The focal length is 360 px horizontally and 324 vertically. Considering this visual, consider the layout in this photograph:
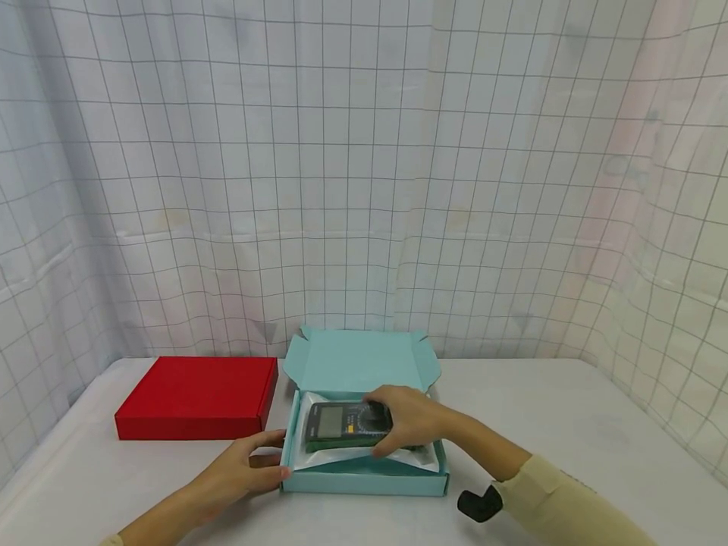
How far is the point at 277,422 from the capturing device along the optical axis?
614mm

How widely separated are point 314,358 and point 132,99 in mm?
585

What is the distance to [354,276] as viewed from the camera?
30.10 inches

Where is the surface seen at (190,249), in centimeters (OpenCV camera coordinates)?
(-33.6, -5.1, 68.7)

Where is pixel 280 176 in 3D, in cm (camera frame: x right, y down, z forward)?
(-15.3, -19.5, 65.3)

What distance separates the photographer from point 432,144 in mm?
669

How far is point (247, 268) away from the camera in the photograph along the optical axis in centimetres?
70.2

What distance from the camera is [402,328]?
833mm

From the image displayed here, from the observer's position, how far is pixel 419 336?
2.625ft

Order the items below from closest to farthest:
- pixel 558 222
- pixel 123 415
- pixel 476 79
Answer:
1. pixel 123 415
2. pixel 476 79
3. pixel 558 222

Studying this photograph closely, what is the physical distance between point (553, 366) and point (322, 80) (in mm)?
791

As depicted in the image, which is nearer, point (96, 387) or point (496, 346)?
point (96, 387)

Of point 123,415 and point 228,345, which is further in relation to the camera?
point 228,345

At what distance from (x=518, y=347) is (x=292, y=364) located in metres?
0.532

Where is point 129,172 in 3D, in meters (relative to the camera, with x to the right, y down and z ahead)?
(-0.402, -0.190, 0.603)

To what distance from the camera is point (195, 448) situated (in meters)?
0.520

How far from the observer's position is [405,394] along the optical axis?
0.523m

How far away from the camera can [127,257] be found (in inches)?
25.67

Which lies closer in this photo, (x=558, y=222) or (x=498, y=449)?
(x=498, y=449)

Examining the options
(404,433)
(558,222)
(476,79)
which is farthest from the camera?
(558,222)

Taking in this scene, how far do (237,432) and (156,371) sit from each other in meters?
0.214

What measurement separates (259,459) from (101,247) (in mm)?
489

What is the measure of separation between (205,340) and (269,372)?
205 millimetres
